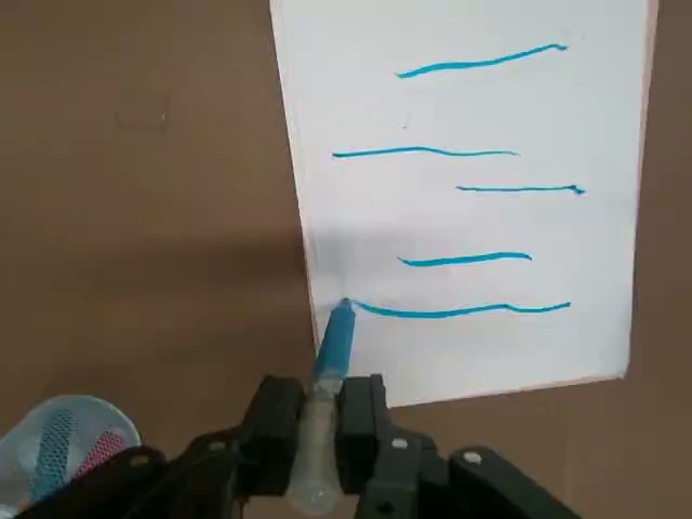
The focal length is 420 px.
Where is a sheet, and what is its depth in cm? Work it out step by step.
Pixel: (476, 358)
Edges: (298, 203), (637, 203)
Size in the image = 637 - 298 = 339 px
Real size: about 22.1 cm
Distance = focal length * real size / size in the image = 420 * 22.1 / 339 = 27.4 cm
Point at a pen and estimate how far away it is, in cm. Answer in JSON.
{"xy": [336, 344], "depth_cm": 19.7}
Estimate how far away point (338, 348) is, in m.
0.191
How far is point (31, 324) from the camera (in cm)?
26.3
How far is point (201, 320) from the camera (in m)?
0.271
